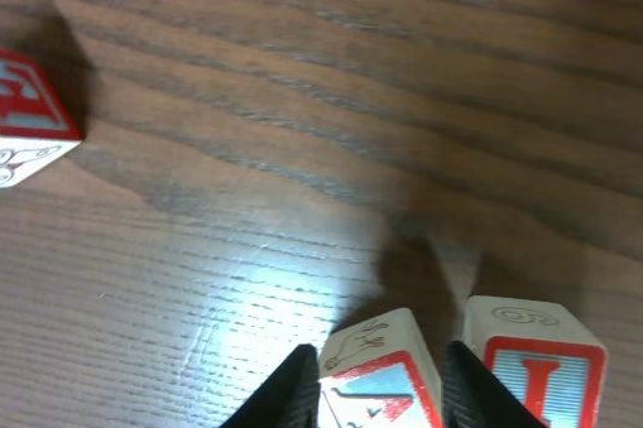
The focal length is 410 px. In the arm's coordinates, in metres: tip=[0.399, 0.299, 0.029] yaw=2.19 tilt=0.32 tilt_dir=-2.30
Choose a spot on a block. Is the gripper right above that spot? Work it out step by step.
Block: at (540, 351)
Going straight down, the gripper lands at: (376, 361)
Gap right in the image ≈ 0.040 m
Gap up in the image ≈ 0.004 m
Image right, in the arm's axes = (cos(yaw), sin(yaw)) = (cos(2.19), sin(2.19)) = (-0.580, 0.814)
Image up, in the arm's axes = (-sin(yaw), cos(yaw)) = (-0.814, -0.580)
Move = gap right * image right + gap up * image up = 0.040 * (-0.580, 0.814) + 0.004 * (-0.814, -0.580) = (-0.026, 0.030) m
New position = tip + move = (0.399, 0.299) + (-0.026, 0.030) = (0.373, 0.329) m
Distance to move = sqrt((-0.026)^2 + 0.030^2) = 0.040 m
Lined up (within 0.02 m)? 0.040 >= 0.02, so no
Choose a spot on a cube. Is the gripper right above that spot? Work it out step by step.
Cube: at (27, 131)
Going straight down, the gripper lands at: (376, 361)
Gap right in the image ≈ -0.096 m
Gap up in the image ≈ 0.057 m
Image right, in the arm's axes = (cos(yaw), sin(yaw)) = (cos(2.19), sin(2.19)) = (-0.580, 0.814)
Image up, in the arm's axes = (-sin(yaw), cos(yaw)) = (-0.814, -0.580)
Move = gap right * image right + gap up * image up = -0.096 * (-0.580, 0.814) + 0.057 * (-0.814, -0.580) = (0.009, -0.111) m
New position = tip + move = (0.399, 0.299) + (0.009, -0.111) = (0.408, 0.188) m
Distance to move = sqrt(0.009^2 + (-0.111)^2) = 0.111 m
Lined up (within 0.02 m)? 0.111 >= 0.02, so no
